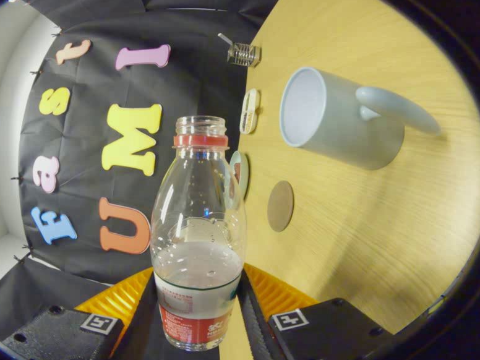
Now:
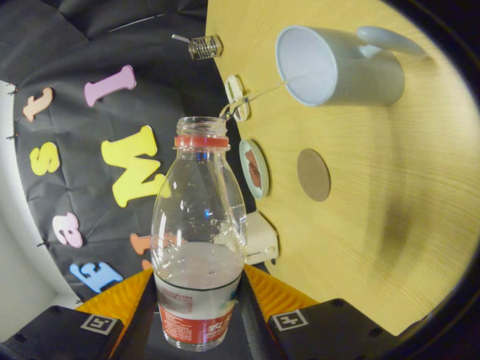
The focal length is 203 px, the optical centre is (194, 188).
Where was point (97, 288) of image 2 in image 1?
[49, 239]
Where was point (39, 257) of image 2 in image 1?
[8, 190]
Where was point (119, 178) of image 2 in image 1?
[113, 142]
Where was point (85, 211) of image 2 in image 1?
[69, 161]
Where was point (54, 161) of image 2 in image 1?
[62, 105]
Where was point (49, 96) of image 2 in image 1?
[85, 48]
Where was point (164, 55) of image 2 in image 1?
[204, 47]
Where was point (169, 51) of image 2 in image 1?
[210, 45]
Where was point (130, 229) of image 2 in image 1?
[103, 192]
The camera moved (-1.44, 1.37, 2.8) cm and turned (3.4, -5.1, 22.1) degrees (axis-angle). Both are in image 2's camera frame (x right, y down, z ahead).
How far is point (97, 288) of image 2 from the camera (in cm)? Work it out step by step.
Same point in image 1: (49, 239)
Lens distortion: too large to triangulate
Depth by eye: about 111.8 cm
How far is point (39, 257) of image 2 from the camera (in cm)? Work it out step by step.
Same point in image 1: (8, 190)
Lens distortion: too large to triangulate
Depth by eye: about 137.7 cm
